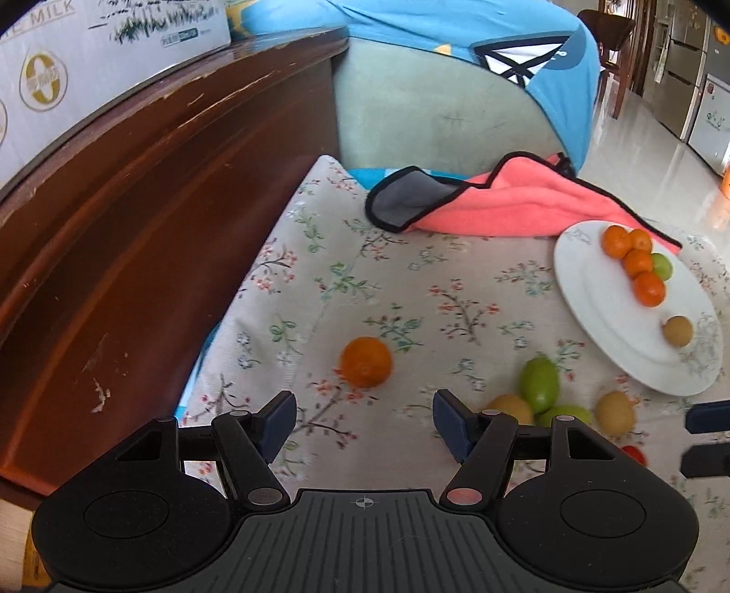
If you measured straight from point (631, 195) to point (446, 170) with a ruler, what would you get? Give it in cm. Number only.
110.2
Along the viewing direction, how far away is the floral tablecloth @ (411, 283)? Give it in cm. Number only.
26.6
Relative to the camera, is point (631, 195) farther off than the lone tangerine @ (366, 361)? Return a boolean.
true
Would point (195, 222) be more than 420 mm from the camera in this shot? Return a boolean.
false
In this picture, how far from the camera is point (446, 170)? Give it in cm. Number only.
39.4
